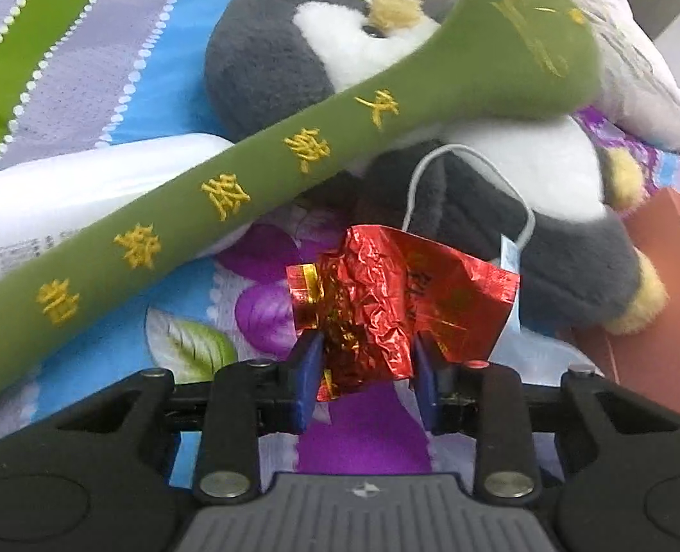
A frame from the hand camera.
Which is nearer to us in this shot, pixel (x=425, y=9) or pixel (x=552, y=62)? Pixel (x=552, y=62)
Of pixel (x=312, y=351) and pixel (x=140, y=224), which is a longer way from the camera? Pixel (x=140, y=224)
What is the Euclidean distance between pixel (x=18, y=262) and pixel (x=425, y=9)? Approximately 40.1 cm
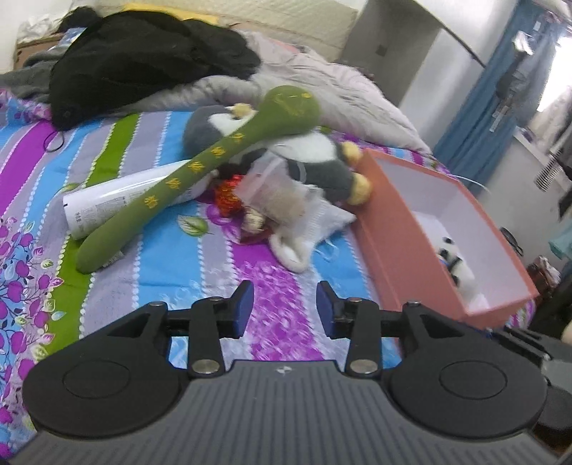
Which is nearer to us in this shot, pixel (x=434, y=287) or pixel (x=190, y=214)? Pixel (x=434, y=287)
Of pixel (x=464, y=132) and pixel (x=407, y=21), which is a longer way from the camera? Pixel (x=464, y=132)
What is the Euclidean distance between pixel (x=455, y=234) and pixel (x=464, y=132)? Approximately 205.1 cm
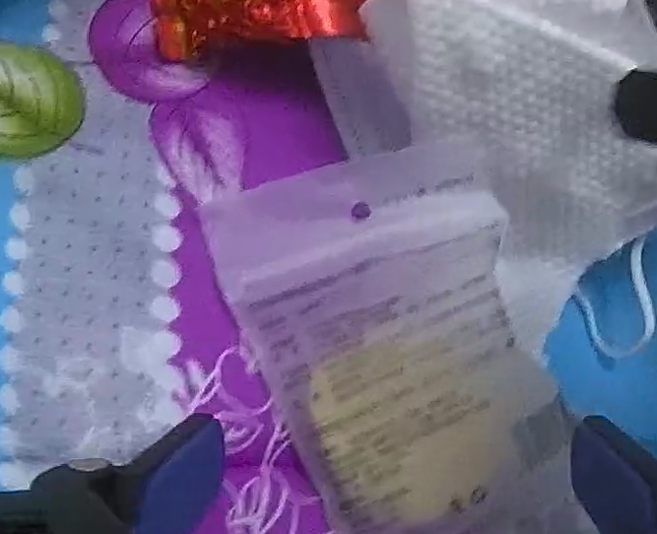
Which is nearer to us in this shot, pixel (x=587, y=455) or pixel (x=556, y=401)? Pixel (x=587, y=455)
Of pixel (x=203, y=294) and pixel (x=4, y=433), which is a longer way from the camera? Pixel (x=203, y=294)
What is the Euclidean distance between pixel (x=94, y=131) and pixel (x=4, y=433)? Approximately 8.0 cm
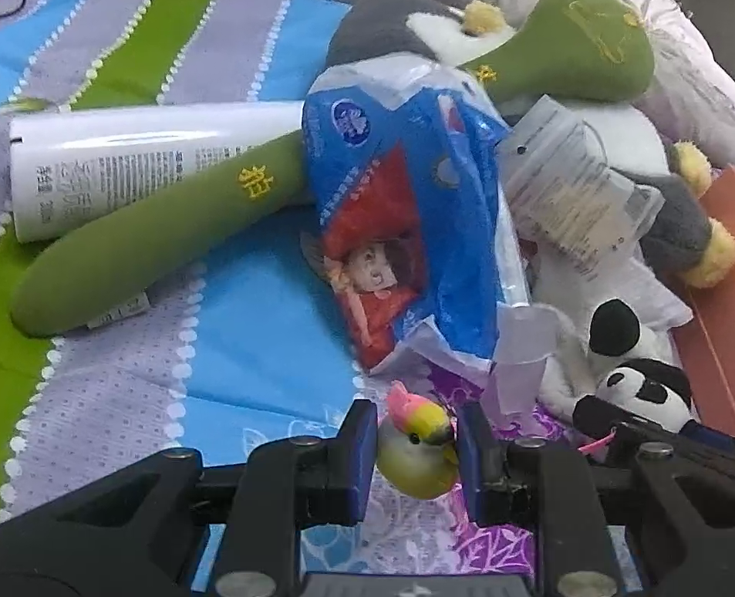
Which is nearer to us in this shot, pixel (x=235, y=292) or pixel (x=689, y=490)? Pixel (x=689, y=490)
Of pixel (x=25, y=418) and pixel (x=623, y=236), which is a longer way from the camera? Pixel (x=623, y=236)
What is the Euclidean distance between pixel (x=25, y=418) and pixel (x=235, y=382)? Approximately 9.1 cm
